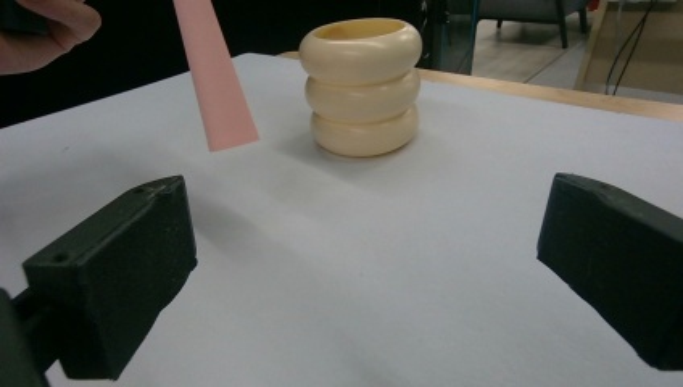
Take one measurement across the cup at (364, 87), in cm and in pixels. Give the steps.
Real size ≈ 9.7 cm
Edges: (305, 87), (419, 87)
Apparent size = 419 − 305 = 114 px
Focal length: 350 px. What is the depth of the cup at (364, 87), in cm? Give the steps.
Depth = focal length × real size ÷ apparent size = 350 × 9.7 ÷ 114 = 29.8 cm
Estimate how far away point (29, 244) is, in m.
0.257
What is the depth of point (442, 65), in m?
1.660
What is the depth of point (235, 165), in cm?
32.5
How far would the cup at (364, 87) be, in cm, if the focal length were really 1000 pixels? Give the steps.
Depth = focal length × real size ÷ apparent size = 1000 × 9.7 ÷ 114 = 85.1 cm
